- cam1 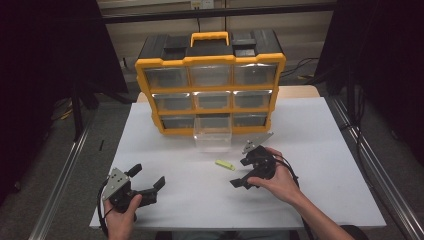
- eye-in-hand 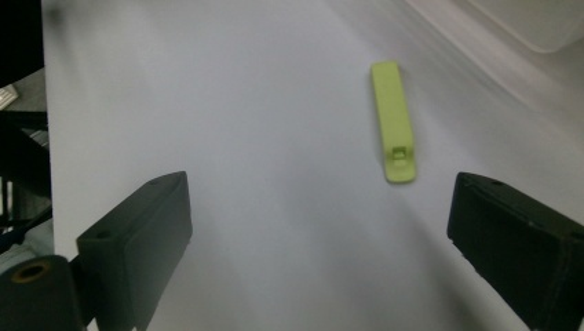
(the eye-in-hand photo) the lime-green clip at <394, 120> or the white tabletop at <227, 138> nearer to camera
lime-green clip

